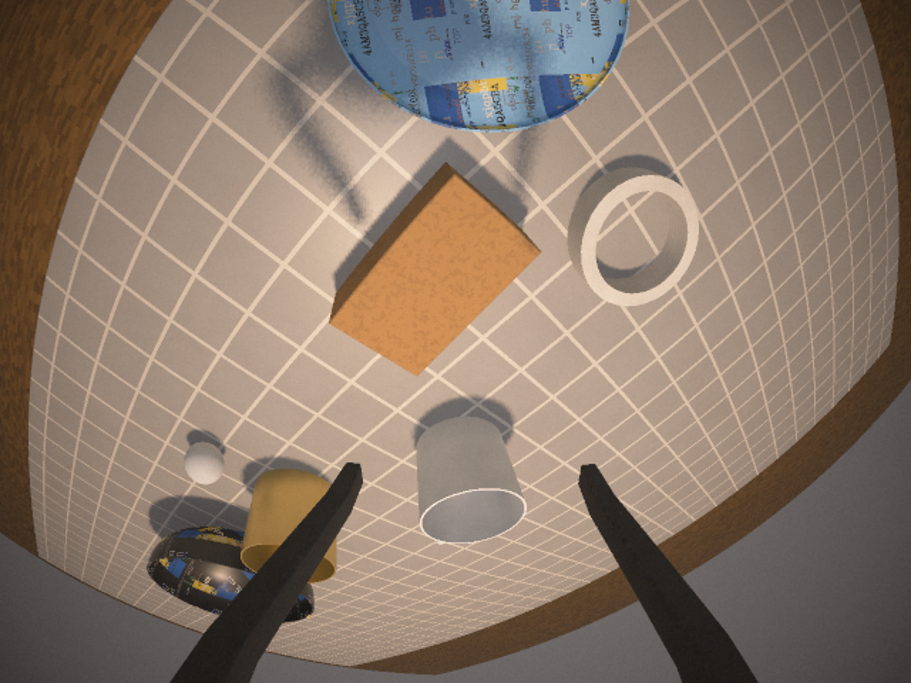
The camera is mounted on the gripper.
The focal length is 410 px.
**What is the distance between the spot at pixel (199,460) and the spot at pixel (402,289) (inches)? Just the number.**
10

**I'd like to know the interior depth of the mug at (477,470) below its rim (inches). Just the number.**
3

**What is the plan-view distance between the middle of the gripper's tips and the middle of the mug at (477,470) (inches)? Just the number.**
7

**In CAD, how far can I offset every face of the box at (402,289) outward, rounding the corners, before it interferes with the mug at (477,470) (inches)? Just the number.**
3

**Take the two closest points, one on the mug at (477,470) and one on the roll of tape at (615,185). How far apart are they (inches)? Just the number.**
6

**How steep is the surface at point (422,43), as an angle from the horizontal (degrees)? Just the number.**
0

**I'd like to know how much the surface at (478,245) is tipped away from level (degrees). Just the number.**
0

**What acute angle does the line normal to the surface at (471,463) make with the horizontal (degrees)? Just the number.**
3

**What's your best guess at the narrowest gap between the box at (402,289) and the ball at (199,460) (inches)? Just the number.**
8

